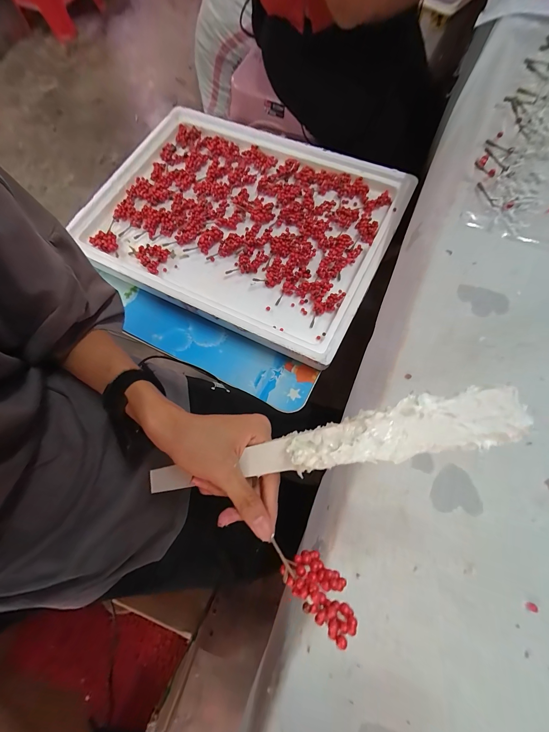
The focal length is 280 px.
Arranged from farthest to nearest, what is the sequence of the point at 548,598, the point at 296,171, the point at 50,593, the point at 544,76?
the point at 296,171, the point at 544,76, the point at 50,593, the point at 548,598

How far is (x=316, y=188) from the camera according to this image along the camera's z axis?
2.006 feet

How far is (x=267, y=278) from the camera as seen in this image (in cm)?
53.6

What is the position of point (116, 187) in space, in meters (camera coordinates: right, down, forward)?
(-0.350, -0.395, 0.623)

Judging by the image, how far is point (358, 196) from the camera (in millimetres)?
594

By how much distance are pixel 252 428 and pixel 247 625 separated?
0.884m

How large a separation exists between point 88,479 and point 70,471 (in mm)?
21

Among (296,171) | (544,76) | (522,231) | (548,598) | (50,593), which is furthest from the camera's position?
(296,171)

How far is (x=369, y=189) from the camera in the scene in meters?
0.587

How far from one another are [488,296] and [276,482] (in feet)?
1.026

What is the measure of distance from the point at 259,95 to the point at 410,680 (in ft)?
3.683

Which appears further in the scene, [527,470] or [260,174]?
[260,174]

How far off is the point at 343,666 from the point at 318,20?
0.986m

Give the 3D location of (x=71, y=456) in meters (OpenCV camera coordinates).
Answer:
(-0.236, 0.106, 0.327)

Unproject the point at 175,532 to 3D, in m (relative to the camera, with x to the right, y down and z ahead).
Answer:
(-0.128, 0.215, 0.362)

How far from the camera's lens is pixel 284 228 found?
1.898ft

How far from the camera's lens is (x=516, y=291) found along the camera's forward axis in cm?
32.0

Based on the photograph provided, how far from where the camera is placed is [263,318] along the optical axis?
19.84 inches

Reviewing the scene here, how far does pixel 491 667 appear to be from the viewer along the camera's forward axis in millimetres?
229

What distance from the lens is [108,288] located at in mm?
377

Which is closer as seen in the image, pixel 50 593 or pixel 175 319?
pixel 50 593

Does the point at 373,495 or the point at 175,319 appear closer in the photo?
the point at 373,495

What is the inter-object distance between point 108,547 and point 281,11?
999mm
